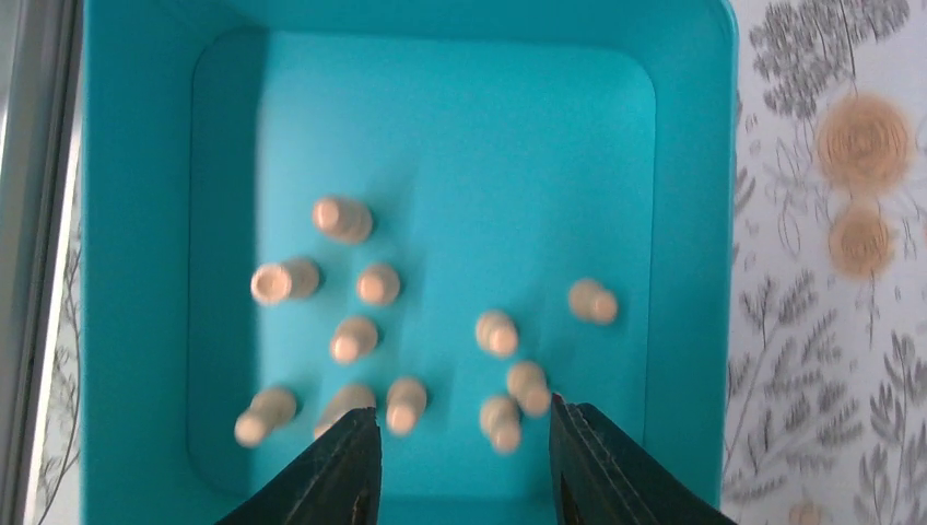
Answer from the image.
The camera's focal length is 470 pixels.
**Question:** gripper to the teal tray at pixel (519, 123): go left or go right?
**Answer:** Right.

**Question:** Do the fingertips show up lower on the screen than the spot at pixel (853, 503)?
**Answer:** No.

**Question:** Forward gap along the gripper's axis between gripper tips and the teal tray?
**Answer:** 4.8in.

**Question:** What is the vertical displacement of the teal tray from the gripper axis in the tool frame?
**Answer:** Up by 1.7in.

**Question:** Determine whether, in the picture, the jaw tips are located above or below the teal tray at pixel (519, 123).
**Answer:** Below.

